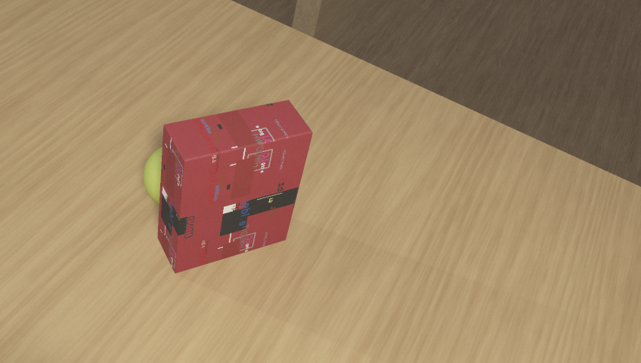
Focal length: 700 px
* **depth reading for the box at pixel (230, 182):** 14 inches.
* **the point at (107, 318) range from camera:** 15 inches.
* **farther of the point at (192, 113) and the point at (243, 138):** The point at (192, 113).
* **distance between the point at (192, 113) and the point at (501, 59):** 80 inches.
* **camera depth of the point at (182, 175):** 13 inches.
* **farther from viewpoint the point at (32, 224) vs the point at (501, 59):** The point at (501, 59).
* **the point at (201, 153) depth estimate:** 13 inches.
